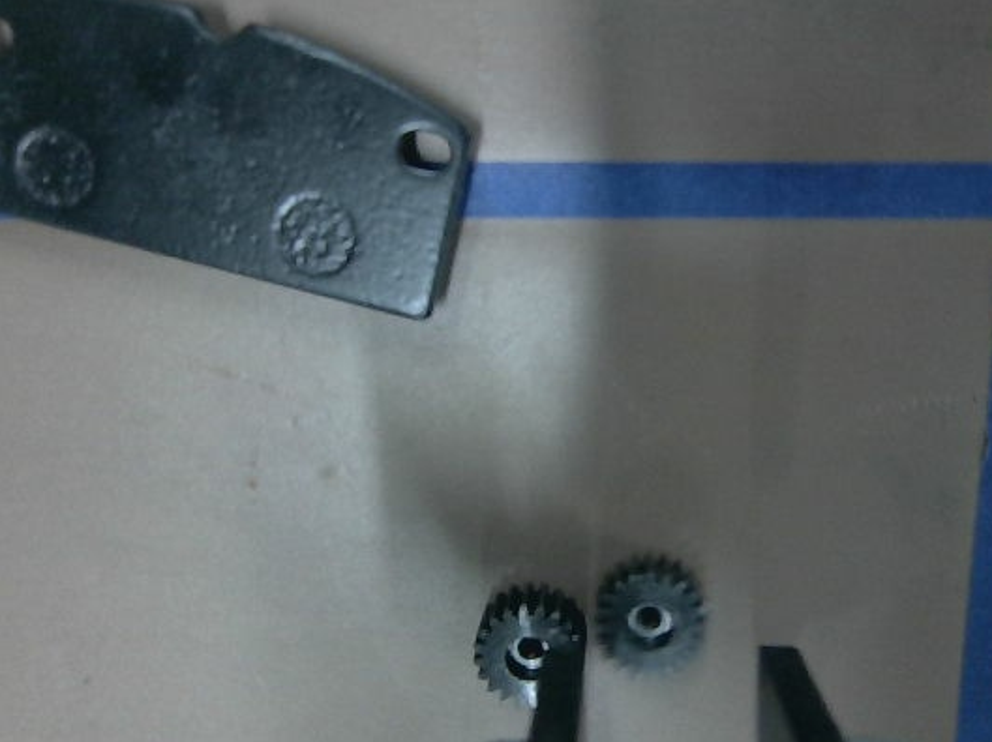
Input: Is the small black gear at 649,600's width bigger than 0.01 m?
Output: yes
Input: How far from the camera would you say the small black gear at 649,600 is? Round it. Answer in a sentence.
Output: It's 0.17 m away.
